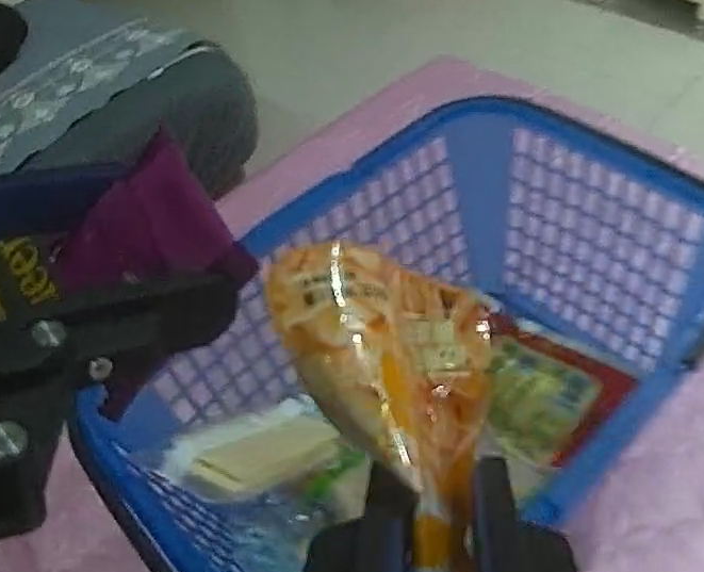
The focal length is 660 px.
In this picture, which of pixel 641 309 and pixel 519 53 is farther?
pixel 519 53

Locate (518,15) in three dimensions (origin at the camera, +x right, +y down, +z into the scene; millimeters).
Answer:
(410, -701, 1541)

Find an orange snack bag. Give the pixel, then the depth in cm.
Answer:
[387,350], 11.4 cm

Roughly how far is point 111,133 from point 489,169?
1.637 ft

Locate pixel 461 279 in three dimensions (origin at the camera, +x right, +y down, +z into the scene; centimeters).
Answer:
(6.5, -0.4, 38.5)

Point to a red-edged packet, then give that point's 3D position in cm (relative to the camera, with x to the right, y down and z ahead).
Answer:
(552,388), at (10.2, 5.2, 32.0)

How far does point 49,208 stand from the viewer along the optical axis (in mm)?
166

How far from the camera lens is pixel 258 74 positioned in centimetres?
155.5

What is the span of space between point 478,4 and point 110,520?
1.619 m

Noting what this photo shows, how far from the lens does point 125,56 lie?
29.98 inches

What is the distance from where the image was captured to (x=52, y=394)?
4.35 inches

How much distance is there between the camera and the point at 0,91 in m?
0.763

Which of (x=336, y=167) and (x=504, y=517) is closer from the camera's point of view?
(x=504, y=517)

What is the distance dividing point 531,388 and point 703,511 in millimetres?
111

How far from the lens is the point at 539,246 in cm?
34.6

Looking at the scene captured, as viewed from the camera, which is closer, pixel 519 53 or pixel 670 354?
pixel 670 354

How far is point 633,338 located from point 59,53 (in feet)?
2.735

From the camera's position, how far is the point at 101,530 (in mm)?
331

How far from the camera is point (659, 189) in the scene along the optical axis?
0.263 meters
